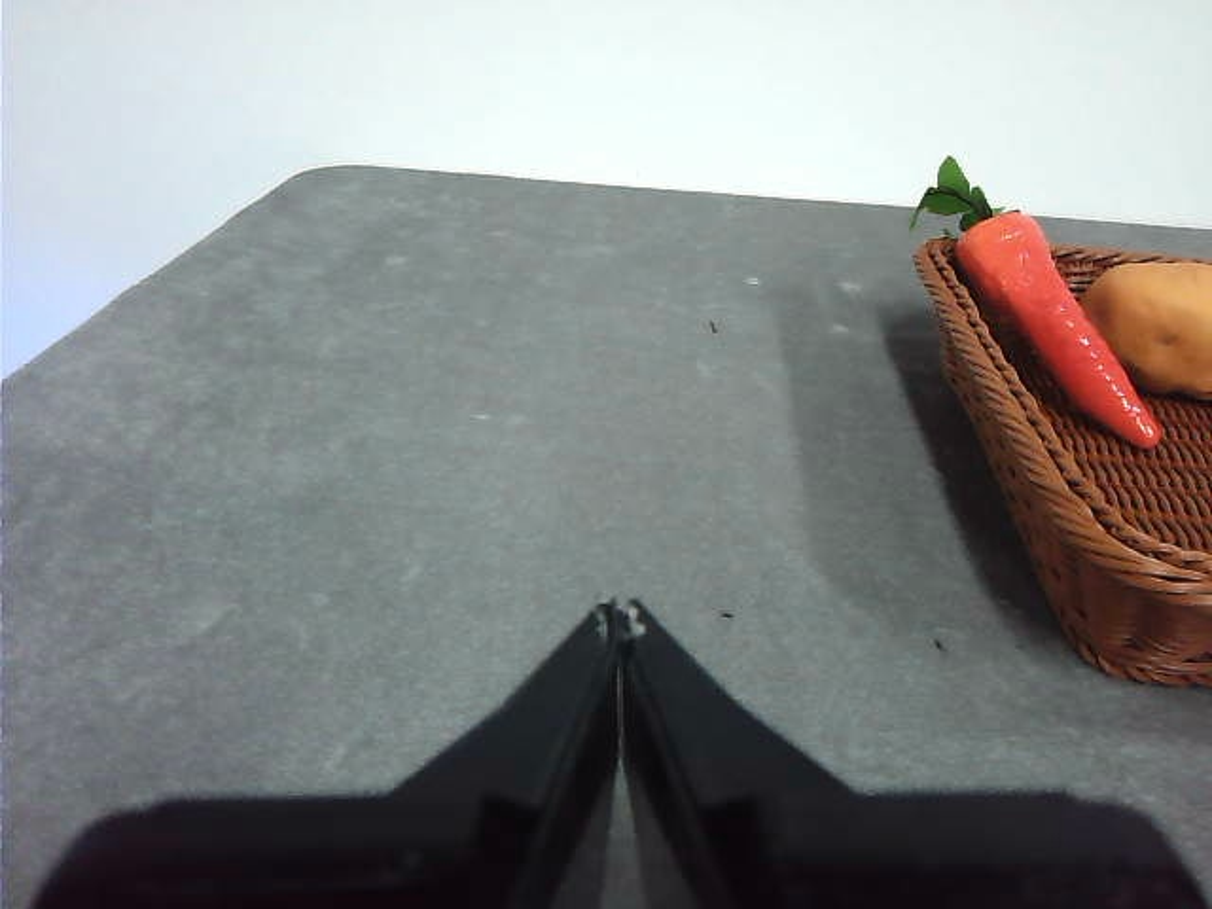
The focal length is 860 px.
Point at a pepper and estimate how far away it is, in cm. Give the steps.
Position in the image: (1004, 250)
Edge pixels: (943, 167), (1140, 446)
Span in pixels = √((1140 - 943)² + (446 - 167)²) = 342 px
Actual span ≈ 17.5 cm
Distance from the camera = focal length · actual span / span in pixels = 860 · 17.5 / 342 = 44.0 cm
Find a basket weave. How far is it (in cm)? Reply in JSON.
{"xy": [1112, 516], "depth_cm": 25.6}
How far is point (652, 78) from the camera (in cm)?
70.3
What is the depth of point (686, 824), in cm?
7.8
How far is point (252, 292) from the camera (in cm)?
51.3
